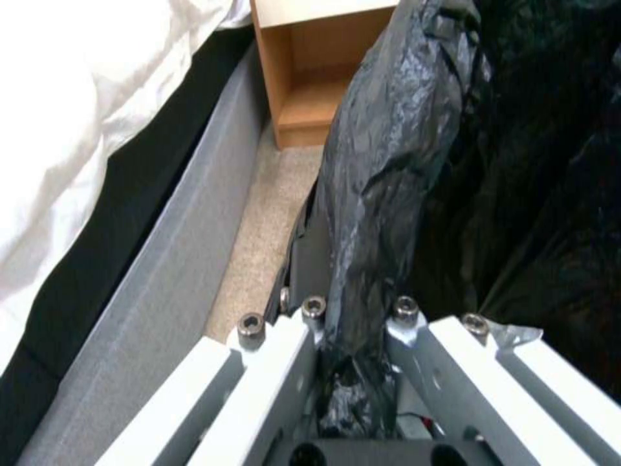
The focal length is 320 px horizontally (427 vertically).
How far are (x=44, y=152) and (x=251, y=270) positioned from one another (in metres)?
0.47

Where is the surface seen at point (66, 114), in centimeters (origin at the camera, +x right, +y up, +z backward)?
(-24.7, 8.9, -31.8)

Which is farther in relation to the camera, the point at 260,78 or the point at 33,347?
the point at 260,78

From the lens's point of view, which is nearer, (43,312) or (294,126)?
(43,312)

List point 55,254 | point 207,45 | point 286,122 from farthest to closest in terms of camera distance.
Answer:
point 286,122, point 207,45, point 55,254

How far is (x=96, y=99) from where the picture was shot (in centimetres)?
36.0

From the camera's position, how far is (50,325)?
38.2 cm

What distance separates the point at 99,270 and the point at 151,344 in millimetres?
121

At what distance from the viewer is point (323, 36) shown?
1.10 meters

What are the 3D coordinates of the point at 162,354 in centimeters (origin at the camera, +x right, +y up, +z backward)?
(-24.9, -15.5, -53.2)

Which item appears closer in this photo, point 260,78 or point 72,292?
point 72,292

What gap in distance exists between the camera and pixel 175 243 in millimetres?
571

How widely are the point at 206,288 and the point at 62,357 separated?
0.28 metres

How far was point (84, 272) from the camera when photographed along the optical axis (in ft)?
1.40

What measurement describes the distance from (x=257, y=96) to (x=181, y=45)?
463 mm

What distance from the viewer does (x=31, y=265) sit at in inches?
11.59

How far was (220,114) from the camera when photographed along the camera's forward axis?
0.79 meters

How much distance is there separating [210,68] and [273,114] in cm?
21.5

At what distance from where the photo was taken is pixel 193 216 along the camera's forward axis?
62.7 cm

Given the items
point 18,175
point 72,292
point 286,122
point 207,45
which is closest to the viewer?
point 18,175

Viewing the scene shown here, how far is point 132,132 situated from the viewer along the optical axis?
45.2 cm

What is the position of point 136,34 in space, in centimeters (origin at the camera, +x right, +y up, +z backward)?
(-23.2, 19.8, -42.0)

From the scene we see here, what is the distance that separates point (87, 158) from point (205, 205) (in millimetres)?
312
